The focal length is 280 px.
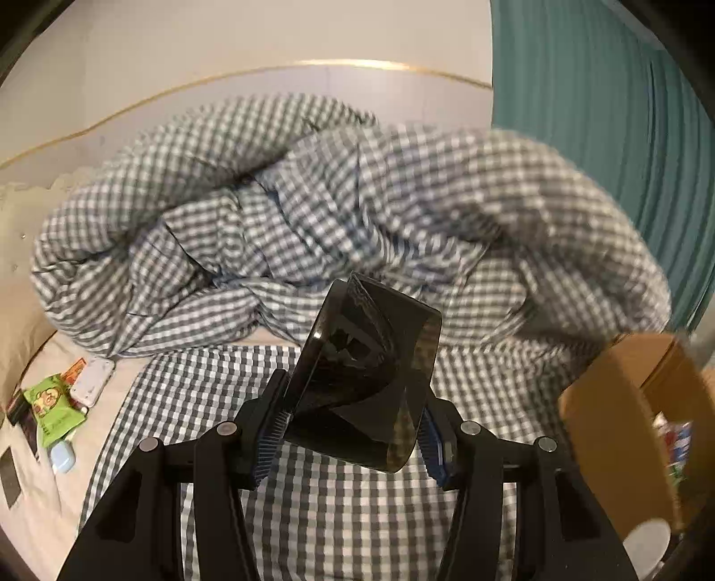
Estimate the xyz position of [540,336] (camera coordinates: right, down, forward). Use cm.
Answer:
(34.8, 5.5, 40.9)

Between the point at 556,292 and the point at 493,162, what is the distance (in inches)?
8.05

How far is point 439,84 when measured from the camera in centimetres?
83.3

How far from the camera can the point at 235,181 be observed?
0.390 m

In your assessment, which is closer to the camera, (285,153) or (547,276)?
(547,276)

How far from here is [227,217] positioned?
372 mm

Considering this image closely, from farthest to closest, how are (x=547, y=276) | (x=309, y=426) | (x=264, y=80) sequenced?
(x=264, y=80) → (x=547, y=276) → (x=309, y=426)

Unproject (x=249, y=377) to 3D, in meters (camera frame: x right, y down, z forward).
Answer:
(-0.143, 0.105, 0.376)

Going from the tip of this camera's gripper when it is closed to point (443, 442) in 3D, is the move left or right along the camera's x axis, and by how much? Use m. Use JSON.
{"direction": "right", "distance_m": 0.029}

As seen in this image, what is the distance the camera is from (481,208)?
0.948ft

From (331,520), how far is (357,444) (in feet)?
0.722

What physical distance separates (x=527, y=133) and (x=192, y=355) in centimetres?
161.4

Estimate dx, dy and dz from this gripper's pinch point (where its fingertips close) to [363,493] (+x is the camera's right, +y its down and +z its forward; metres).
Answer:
(0.017, 0.168, 0.118)

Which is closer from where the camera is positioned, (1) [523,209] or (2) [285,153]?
(1) [523,209]

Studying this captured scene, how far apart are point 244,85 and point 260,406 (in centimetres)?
125.7

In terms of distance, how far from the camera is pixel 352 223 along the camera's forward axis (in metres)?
0.328

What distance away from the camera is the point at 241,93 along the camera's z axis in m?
0.831

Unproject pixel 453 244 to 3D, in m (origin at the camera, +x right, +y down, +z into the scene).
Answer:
(0.140, -0.081, 0.339)

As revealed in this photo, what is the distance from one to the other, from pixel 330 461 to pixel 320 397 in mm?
244

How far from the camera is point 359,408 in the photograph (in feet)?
0.295

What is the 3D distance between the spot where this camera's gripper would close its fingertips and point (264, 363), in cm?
29.5

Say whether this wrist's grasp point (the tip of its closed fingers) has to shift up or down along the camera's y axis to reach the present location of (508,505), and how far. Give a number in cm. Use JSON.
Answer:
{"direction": "down", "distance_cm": 19.3}

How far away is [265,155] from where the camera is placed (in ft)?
1.162

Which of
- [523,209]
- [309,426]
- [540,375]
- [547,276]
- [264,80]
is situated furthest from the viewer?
[264,80]

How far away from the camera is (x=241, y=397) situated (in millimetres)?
347

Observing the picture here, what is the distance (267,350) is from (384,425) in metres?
0.342

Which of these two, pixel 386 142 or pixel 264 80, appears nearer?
pixel 386 142
